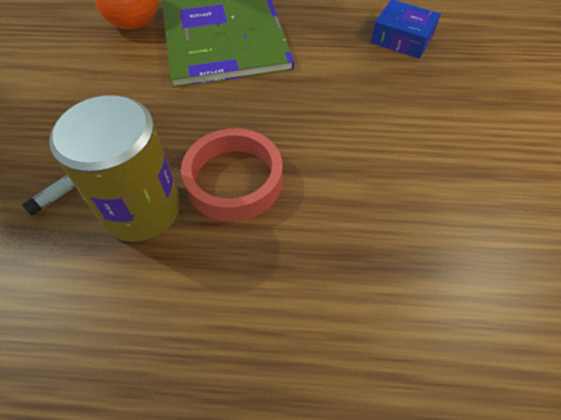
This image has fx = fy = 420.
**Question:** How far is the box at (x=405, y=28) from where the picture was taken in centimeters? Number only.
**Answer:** 50.1

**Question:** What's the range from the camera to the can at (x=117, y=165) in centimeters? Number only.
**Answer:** 29.5

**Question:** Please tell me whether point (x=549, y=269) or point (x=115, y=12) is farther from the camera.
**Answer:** point (x=115, y=12)

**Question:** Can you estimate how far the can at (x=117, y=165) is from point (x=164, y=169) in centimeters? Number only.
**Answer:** 5.3

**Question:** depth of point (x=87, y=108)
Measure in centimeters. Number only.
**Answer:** 31.9

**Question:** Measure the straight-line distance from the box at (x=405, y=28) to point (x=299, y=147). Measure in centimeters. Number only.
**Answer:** 20.6

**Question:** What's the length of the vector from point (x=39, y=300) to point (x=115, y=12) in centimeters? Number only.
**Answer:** 34.9

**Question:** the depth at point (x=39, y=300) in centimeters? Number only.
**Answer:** 35.2

